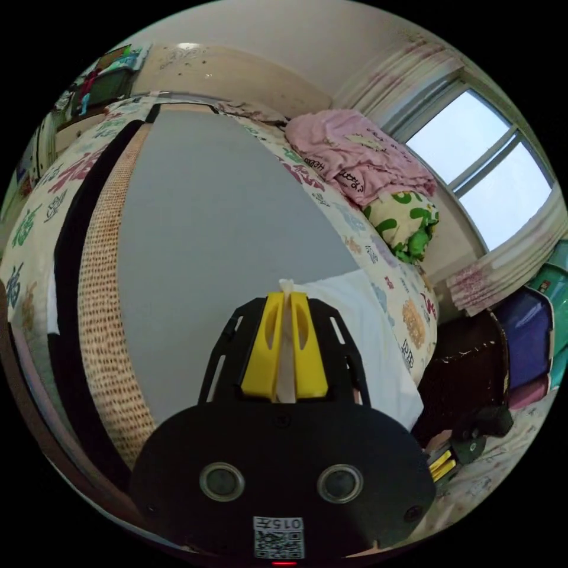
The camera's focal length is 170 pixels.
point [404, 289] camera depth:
0.724 meters
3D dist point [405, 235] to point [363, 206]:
0.320 meters
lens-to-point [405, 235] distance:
0.822 meters
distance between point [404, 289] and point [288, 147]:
1.118 meters
